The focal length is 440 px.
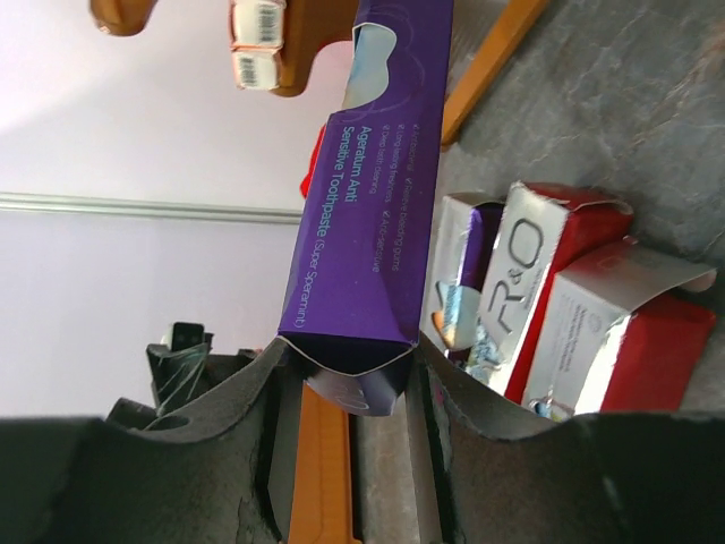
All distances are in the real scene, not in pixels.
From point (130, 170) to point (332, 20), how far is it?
2.093ft

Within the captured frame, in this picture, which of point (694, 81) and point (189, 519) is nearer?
point (189, 519)

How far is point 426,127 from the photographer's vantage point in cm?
14.3

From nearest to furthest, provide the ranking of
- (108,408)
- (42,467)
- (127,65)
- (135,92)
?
1. (42,467)
2. (127,65)
3. (135,92)
4. (108,408)

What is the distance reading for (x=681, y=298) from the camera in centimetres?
18.2

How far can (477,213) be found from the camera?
28.5 centimetres

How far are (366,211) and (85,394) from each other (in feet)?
3.189

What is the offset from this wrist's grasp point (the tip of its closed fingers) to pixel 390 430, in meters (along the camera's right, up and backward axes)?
(0.040, -0.182, -0.423)

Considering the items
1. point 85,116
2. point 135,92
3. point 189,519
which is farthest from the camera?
point 85,116

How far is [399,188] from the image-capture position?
0.133 m

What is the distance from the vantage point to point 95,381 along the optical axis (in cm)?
89.4

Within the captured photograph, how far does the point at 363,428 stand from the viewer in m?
0.711

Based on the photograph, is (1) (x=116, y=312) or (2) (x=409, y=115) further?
(1) (x=116, y=312)

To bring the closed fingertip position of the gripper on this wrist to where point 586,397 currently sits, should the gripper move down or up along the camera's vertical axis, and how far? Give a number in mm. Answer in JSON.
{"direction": "down", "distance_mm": 31}

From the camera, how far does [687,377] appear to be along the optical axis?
0.587 feet

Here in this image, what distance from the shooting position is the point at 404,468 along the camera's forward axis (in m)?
0.515

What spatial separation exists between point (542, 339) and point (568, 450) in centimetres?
19.0

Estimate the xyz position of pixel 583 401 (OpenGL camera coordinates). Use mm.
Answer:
(95, -54, -186)

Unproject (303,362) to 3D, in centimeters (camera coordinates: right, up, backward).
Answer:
(-1.6, -2.5, -12.6)

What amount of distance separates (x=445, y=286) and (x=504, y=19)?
0.179m

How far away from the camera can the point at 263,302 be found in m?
1.017

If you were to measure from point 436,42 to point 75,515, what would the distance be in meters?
0.172

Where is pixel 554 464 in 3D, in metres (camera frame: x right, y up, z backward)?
(0.019, -0.018, -0.042)

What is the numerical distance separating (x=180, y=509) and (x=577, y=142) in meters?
0.266

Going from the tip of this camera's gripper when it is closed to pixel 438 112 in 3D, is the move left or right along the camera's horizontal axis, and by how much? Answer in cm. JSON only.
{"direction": "right", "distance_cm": 2.8}

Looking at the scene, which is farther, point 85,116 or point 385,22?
point 85,116

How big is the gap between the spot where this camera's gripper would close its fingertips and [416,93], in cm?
8.5
